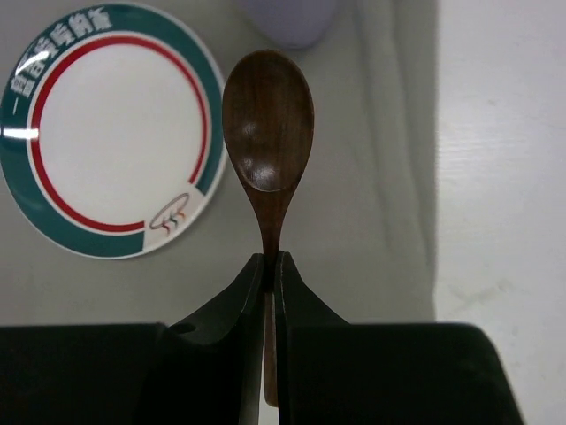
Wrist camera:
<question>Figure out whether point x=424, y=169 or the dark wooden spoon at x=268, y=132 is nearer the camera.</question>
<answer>The dark wooden spoon at x=268, y=132.</answer>
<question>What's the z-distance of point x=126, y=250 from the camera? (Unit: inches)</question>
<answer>10.7 in.</answer>
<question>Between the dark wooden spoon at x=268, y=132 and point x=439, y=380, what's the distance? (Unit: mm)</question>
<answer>111 mm.</answer>
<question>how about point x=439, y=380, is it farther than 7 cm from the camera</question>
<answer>No.</answer>
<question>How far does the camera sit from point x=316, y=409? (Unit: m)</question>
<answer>0.029 m.</answer>
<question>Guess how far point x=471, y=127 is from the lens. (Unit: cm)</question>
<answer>25.5 cm.</answer>
